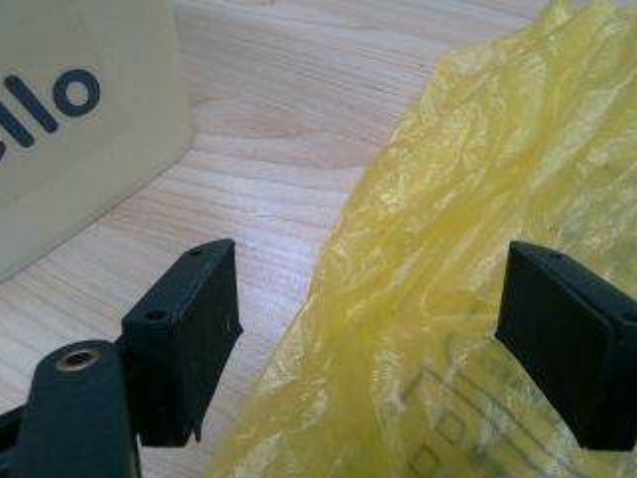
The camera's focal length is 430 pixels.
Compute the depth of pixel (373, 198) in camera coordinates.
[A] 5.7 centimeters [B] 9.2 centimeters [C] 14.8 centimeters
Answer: [C]
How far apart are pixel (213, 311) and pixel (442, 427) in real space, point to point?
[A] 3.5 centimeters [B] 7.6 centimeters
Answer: [B]
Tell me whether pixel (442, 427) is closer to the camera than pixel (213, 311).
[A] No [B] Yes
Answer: [A]
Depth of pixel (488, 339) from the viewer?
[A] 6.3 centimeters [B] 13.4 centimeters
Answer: [B]
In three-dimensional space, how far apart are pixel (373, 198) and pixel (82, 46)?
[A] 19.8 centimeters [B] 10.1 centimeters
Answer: [B]
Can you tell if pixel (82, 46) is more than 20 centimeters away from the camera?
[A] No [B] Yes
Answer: [A]
